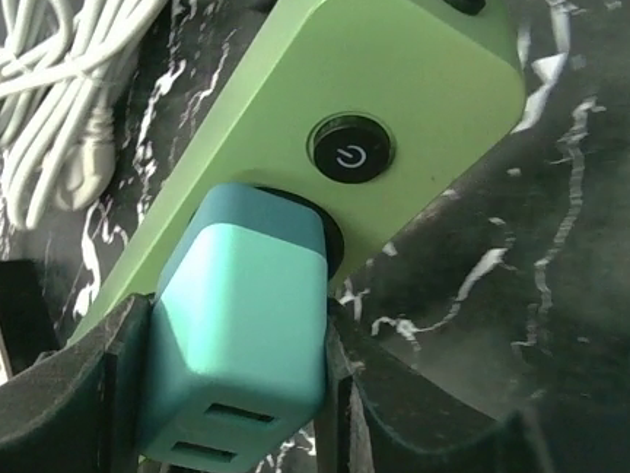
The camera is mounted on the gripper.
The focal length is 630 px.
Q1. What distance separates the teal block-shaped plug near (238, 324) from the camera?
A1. Around 0.11 m

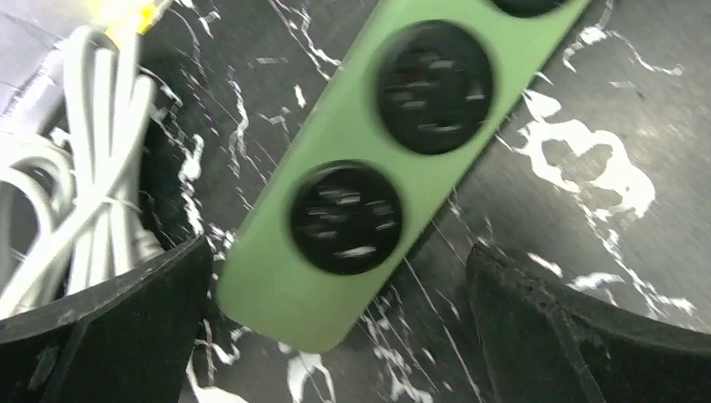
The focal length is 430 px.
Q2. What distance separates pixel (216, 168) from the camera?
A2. Around 0.19 m

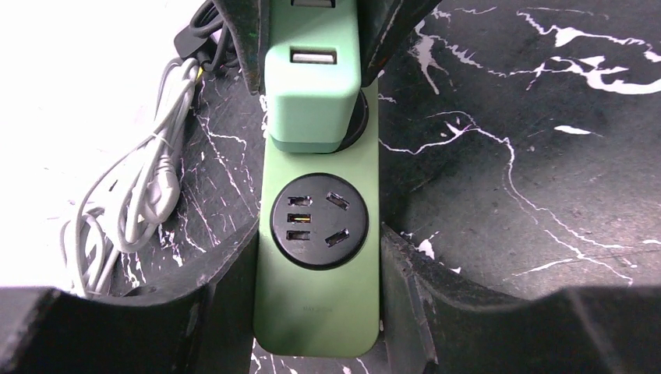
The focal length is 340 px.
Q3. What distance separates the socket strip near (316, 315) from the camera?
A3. Around 0.12 m

